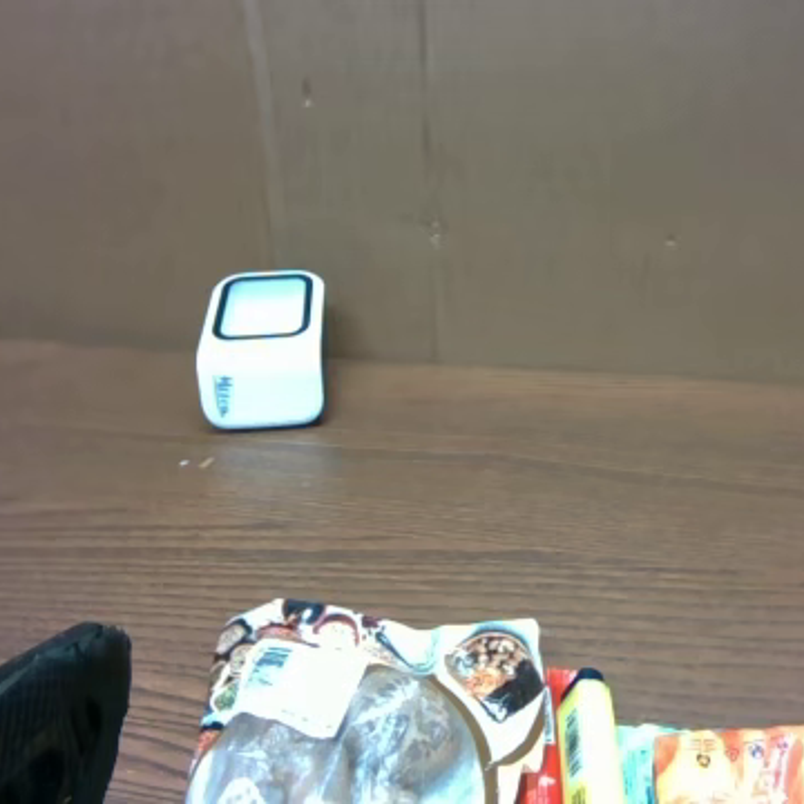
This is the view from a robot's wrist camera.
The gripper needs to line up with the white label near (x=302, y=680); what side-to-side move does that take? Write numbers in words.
Left seven centimetres
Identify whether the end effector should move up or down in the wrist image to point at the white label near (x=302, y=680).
Down
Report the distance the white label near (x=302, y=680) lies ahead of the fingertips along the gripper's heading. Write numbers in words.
Fourteen centimetres
